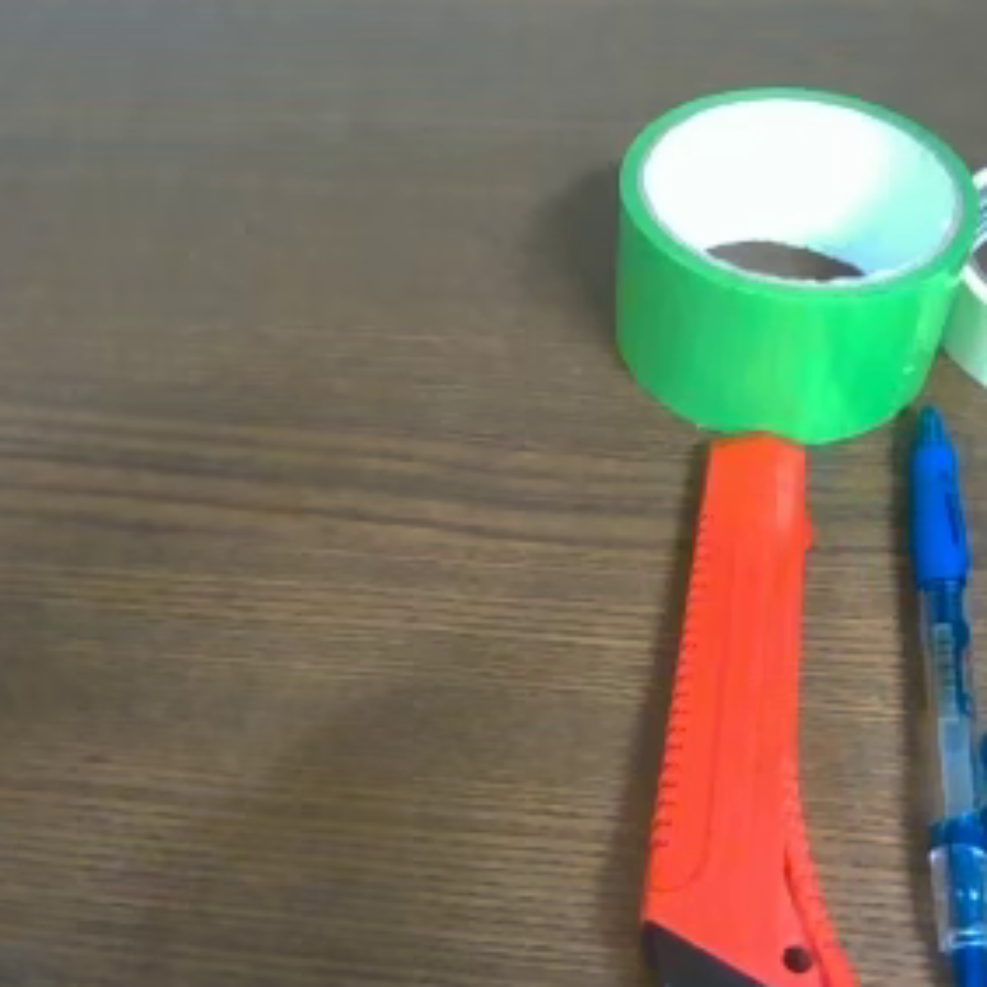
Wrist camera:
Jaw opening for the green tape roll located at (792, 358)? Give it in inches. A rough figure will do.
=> 3 in.
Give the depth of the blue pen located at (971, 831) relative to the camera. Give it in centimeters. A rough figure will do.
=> 22 cm.
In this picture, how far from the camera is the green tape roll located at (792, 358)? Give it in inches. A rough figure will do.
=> 11 in.
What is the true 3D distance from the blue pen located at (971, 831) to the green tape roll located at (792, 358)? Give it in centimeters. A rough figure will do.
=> 11 cm.
